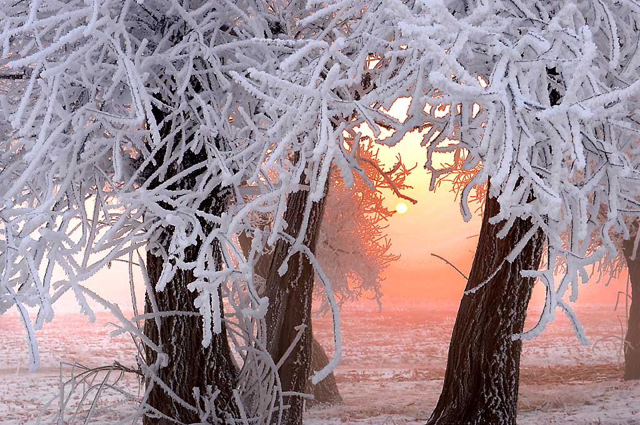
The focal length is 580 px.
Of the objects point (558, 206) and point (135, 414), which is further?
point (135, 414)

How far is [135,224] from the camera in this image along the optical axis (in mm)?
4605

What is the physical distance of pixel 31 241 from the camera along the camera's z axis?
3705 mm

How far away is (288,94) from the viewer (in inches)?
132

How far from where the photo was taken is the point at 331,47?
312 centimetres

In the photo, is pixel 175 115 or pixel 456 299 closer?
pixel 175 115

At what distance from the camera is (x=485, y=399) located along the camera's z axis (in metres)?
5.61

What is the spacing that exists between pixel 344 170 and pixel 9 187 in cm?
351

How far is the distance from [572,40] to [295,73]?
165cm

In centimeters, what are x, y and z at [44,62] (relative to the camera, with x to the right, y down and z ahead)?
(-181, -98, 379)

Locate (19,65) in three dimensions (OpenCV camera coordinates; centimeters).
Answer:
(-179, -88, 345)

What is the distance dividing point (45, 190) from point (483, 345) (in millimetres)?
4206

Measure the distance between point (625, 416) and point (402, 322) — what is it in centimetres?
1595

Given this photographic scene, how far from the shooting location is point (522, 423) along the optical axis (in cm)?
915

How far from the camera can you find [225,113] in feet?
15.0

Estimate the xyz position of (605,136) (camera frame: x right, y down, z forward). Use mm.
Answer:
(1837, -486, 3713)

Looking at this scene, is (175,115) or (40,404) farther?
(40,404)

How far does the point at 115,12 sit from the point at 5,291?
2333 millimetres

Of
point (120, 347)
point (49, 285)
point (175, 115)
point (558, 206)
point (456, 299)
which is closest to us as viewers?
point (558, 206)

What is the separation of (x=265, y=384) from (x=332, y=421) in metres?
5.02

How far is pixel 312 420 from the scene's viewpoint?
9.59 meters

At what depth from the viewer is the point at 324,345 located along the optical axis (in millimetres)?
19797

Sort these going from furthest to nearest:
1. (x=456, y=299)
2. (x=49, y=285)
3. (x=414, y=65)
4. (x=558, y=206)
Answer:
(x=456, y=299), (x=49, y=285), (x=414, y=65), (x=558, y=206)
